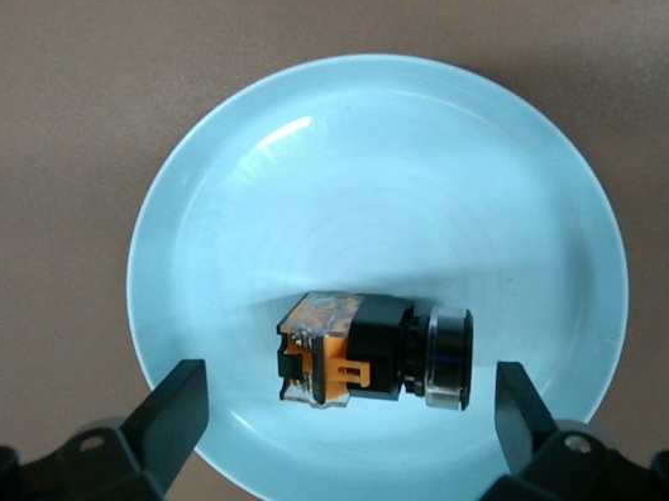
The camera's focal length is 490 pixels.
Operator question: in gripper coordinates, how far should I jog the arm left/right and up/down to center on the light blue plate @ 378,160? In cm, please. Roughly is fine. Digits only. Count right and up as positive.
(1, 8)

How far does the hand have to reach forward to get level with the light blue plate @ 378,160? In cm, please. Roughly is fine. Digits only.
3

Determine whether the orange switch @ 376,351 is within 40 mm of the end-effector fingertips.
Yep.

